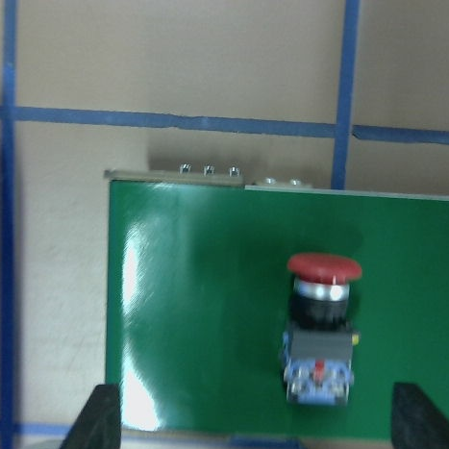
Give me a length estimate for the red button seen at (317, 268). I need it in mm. Around 41 millimetres.
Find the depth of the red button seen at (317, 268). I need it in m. Around 0.245 metres.
